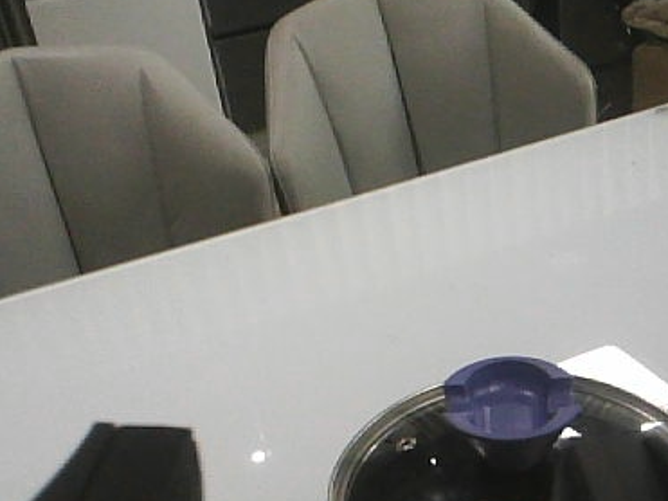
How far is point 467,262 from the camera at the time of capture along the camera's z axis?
0.793m

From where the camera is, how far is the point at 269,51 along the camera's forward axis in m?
1.236

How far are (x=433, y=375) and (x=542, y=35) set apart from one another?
75.7 cm

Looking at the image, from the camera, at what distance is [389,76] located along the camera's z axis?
1.286 meters

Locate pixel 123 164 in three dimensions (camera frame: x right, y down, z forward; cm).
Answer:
(-27.0, -11.0, 115.8)

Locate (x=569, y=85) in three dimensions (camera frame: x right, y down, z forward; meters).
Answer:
(0.329, -0.230, 1.230)

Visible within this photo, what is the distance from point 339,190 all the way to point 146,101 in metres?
0.279

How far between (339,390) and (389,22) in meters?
0.775

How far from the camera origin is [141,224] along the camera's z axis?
3.851ft

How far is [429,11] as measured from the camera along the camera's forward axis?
50.34 inches

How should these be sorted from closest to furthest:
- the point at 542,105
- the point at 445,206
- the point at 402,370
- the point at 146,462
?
1. the point at 146,462
2. the point at 402,370
3. the point at 445,206
4. the point at 542,105

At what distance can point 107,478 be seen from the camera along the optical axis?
10.0 cm

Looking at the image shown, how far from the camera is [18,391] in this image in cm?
71.7

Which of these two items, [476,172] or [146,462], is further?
[476,172]

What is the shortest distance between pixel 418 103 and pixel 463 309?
631mm

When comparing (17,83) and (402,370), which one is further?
(17,83)

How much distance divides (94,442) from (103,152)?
3.584 feet

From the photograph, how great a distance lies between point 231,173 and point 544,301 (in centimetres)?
53.4

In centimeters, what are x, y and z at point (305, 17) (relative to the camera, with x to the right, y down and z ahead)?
(-4.0, -32.6, 125.4)

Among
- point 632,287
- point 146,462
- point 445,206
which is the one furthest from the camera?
point 445,206

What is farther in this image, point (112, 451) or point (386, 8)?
point (386, 8)

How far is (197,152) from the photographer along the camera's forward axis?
1.136 m

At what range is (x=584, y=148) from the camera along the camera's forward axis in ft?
3.280
